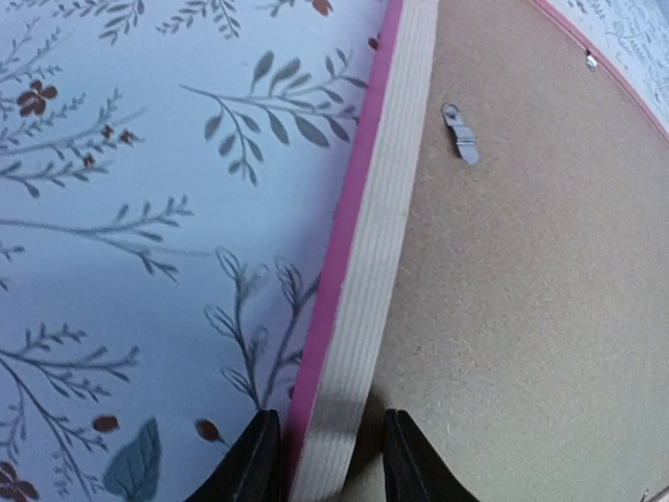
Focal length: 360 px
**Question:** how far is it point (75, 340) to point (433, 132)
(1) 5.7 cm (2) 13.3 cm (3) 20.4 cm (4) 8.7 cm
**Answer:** 2

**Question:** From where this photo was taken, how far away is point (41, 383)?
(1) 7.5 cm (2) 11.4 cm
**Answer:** 1

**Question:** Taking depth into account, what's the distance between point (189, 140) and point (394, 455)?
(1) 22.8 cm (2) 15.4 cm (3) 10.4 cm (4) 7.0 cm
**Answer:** 3

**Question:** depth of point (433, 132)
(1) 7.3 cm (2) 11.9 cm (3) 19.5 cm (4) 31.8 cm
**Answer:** 2

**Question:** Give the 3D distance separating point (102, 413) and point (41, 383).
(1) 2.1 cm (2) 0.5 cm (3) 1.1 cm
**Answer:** 1

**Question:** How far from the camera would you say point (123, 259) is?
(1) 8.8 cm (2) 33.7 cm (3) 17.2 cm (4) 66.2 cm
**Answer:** 1

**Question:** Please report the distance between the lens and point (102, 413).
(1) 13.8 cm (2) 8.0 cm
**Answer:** 2

